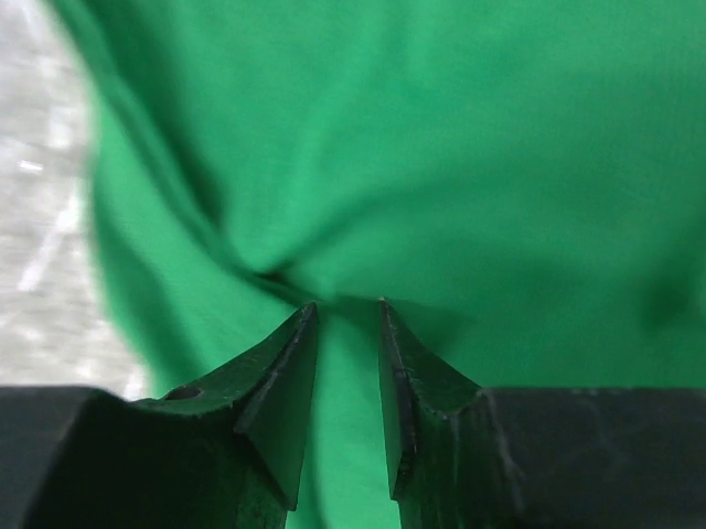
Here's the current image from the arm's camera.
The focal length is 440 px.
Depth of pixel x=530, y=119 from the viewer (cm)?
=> Maybe 12.4cm.
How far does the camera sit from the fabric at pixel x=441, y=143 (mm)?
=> It's 135mm away.
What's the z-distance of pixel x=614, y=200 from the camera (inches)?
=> Depth: 4.8in.
